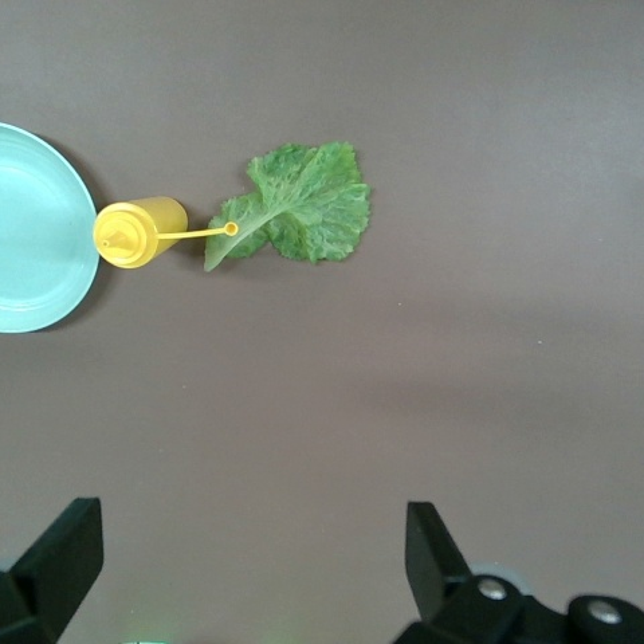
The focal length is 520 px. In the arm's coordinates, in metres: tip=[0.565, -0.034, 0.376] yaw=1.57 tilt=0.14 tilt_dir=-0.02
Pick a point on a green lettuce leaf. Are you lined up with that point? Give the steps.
Green lettuce leaf: pixel (309, 207)
Going straight down, the gripper lands at: (279, 290)
Gap right in the image ≈ 0.030 m
Gap up in the image ≈ 0.083 m
Image right, in the arm's axes = (cos(yaw), sin(yaw)) = (cos(1.57), sin(1.57)) = (0.001, 1.000)
Image up, in the arm's axes = (-sin(yaw), cos(yaw)) = (-1.000, 0.001)
Move = gap right · image right + gap up · image up = 0.030 · (0.001, 1.000) + 0.083 · (-1.000, 0.001) = (-0.083, 0.030) m
Target = tip + move = (0.565, -0.034) + (-0.083, 0.030) = (0.482, -0.004) m
Distance to move = √((-0.083)² + 0.030²) = 0.088 m
Lined up (within 0.02 m)? 0.088 ≥ 0.02, so no
